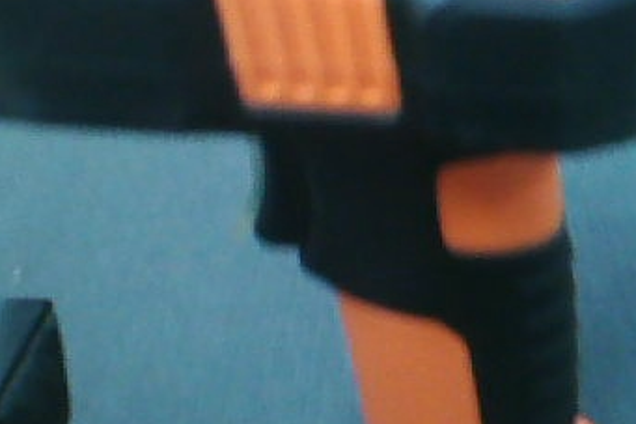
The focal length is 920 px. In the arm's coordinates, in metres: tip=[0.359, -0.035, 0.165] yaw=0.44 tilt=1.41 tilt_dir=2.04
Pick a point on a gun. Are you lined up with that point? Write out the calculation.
Gun: pixel (403, 202)
Going straight down, the gripper lands: below the image
Gap right in the image ≈ 0.008 m
Gap up in the image ≈ 0.028 m
Image right, in the arm's axes = (cos(yaw), sin(yaw)) = (cos(0.44), sin(0.44)) = (0.905, 0.426)
Image up, in the arm's axes = (-sin(yaw), cos(yaw)) = (-0.426, 0.905)
Move = gap right × image right + gap up × image up = 0.008 × (0.905, 0.426) + 0.028 × (-0.426, 0.905) = (-0.005, 0.029) m
Goal = tip + move = (0.359, -0.035) + (-0.005, 0.029) = (0.354, -0.006) m
Distance to move = √((-0.005)² + 0.029²) = 0.029 m
Lined up (within 0.02 m)? 0.029 ≥ 0.02, so no
